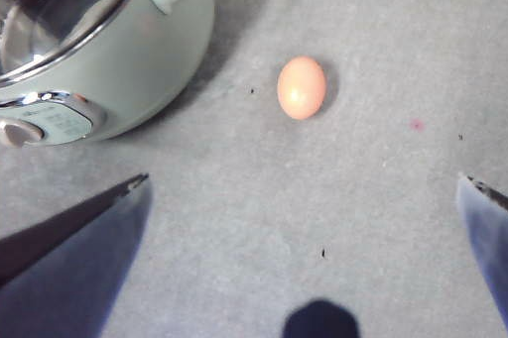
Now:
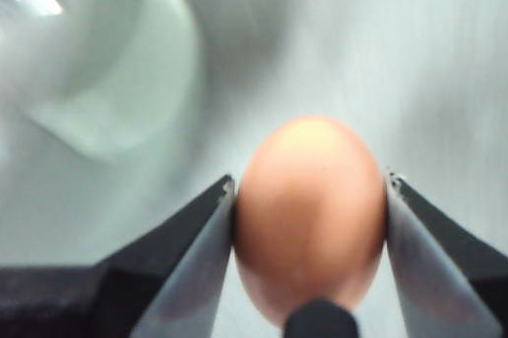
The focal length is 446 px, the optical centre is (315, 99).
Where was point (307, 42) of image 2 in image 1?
out of view
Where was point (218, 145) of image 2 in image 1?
[225, 53]
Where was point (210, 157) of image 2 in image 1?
[221, 59]
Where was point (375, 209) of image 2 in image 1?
moved
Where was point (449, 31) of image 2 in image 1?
out of view
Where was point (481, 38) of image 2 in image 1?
out of view
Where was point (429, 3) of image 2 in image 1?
out of view
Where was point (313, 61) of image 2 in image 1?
[276, 1]
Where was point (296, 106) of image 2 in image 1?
[268, 25]
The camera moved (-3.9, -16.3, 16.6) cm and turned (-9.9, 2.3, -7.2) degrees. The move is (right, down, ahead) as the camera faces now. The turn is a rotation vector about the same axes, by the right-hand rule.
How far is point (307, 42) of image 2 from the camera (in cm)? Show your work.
Match in image 1: out of view, so can't triangulate
Estimated depth ≈ 27.6 cm
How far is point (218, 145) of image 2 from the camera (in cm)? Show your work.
Match in image 1: (225, 53)
Lens distortion: small
Without the rotation = (225, 53) rotated by (9.9, -2.3, 7.2) degrees = (214, -40)
Disparity in y = -40 - 145 = -185 px
Pixels from centre = -40 - 99 = -139 px
Depth = (focal length * move down - pixels from centre * move ahead) / disparity = (446 * (-16.3) - (-139) * 16.6) / (-185) = (-7269.8 - (-2307.4)) / (-185) = -4962.4 / (-185) = 26.8 cm
